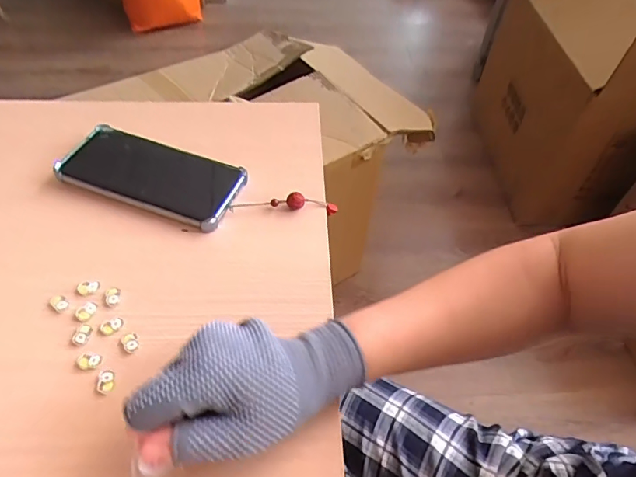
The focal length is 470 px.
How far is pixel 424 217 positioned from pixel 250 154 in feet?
3.466

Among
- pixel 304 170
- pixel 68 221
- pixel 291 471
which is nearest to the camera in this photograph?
pixel 291 471

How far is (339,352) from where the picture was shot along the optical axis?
0.994ft

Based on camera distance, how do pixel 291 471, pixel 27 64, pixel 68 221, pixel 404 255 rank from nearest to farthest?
pixel 291 471 < pixel 68 221 < pixel 404 255 < pixel 27 64

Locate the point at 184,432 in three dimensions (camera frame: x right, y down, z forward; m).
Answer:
(-0.074, 0.108, 0.263)

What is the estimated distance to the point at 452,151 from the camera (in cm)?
160.1

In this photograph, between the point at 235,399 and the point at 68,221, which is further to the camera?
the point at 68,221

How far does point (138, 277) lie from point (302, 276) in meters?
0.135

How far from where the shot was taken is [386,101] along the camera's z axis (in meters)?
1.122

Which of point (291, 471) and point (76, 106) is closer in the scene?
point (291, 471)

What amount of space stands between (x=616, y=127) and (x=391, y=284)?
685mm

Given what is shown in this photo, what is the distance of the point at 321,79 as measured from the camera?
976mm

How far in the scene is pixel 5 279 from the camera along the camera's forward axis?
1.267ft

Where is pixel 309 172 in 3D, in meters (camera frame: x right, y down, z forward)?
(-0.009, -0.068, 0.490)

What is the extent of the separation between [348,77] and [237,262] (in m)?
0.810

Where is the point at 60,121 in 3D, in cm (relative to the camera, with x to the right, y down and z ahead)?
(-27.8, -12.6, 51.1)

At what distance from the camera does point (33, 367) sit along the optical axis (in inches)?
13.31

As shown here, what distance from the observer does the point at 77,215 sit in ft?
1.396

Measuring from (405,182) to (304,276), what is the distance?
3.540 ft

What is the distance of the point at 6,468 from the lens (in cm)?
30.3

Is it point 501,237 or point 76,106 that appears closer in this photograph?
point 76,106

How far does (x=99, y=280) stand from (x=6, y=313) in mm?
69

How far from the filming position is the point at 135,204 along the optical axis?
431 millimetres
